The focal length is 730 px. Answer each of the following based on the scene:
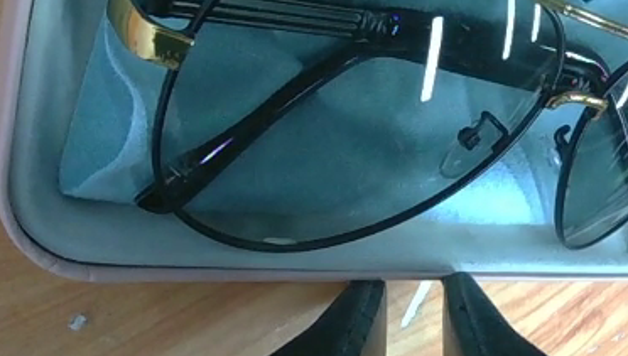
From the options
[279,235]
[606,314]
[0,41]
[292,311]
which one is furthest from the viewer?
[606,314]

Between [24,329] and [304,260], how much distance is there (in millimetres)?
46

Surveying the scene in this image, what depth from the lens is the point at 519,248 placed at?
144 mm

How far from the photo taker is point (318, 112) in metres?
0.119

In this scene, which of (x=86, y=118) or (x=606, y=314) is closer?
(x=86, y=118)

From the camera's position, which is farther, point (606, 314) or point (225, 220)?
point (606, 314)

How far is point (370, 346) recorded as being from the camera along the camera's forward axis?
4.57 inches

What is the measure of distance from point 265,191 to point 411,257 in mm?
33

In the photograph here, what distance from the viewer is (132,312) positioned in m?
0.130

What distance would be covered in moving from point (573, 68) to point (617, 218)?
0.039m

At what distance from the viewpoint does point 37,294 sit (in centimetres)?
12.1

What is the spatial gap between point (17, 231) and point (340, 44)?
2.14 inches

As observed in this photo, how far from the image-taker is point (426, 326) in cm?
16.6

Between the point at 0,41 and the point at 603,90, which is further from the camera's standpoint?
the point at 603,90

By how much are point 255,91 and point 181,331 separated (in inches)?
1.92

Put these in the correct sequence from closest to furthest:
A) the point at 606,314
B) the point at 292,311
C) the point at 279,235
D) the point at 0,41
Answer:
1. the point at 0,41
2. the point at 279,235
3. the point at 292,311
4. the point at 606,314

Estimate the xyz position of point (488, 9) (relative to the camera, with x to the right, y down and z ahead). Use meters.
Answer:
(0.029, -0.028, 0.118)

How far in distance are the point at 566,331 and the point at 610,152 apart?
7.6 centimetres

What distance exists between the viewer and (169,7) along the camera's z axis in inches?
4.19

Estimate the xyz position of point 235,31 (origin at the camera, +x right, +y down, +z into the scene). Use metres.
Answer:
(-0.011, -0.022, 0.110)

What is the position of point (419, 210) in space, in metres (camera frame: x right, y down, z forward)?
(0.019, 0.006, 0.131)

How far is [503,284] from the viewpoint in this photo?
17.5 centimetres

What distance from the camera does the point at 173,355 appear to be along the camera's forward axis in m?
0.137
